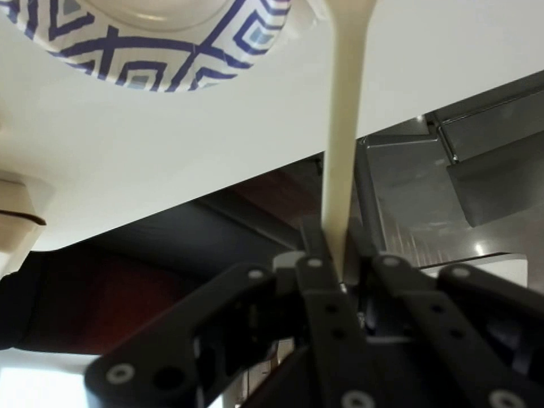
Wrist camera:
In this image, the depth of the point at (x=88, y=289) is roughly 4 feet.
Measured point to point, the fork near (x=344, y=113) and the point at (x=203, y=247) are 4 feet apart.
The distance from the point at (x=187, y=271) to the point at (x=362, y=258) is 5 feet.
Measured from the camera, the farther of the point at (x=203, y=247) and the fork near (x=344, y=113) is the point at (x=203, y=247).
Subtracting the depth of the point at (x=362, y=258) from that of the point at (x=400, y=161) gives 6 feet.
Along the camera's viewing axis, the point at (x=187, y=271) is 6 feet out.
As far as I can tell, the point at (x=229, y=256) is 5 feet from the camera.
